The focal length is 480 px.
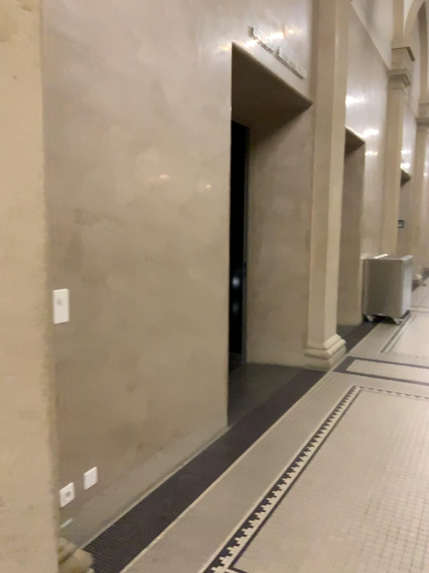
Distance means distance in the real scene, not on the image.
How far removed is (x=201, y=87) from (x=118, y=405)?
6.45ft

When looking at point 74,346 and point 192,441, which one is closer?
point 74,346

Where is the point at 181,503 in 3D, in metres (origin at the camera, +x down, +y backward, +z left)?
(1.19, -2.61, 0.19)

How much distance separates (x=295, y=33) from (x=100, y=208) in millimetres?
3069

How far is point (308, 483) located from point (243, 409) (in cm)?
116

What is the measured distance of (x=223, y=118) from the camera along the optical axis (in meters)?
3.26

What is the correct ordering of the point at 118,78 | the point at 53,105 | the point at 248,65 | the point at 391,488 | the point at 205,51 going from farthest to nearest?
the point at 248,65 > the point at 205,51 > the point at 391,488 > the point at 118,78 > the point at 53,105

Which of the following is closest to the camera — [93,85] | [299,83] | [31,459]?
[31,459]

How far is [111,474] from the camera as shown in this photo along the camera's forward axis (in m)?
2.47

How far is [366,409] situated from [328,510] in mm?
1538

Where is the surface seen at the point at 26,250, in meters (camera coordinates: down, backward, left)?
(-0.10, -1.46, 0.57)

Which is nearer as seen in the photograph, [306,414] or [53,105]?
[53,105]

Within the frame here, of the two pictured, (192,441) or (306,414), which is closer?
(192,441)

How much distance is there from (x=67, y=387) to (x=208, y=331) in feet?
4.28

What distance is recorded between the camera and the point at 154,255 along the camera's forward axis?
267 centimetres

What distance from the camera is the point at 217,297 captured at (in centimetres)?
336

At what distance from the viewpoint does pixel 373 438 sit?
3.41 meters

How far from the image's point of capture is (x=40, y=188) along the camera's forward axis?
4.93 feet

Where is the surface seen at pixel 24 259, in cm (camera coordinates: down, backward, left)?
(-8, -145, 58)

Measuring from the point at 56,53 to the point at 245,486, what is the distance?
2.40 m

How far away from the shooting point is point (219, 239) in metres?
3.33

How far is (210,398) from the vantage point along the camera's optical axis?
11.1ft

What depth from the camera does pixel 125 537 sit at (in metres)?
2.33
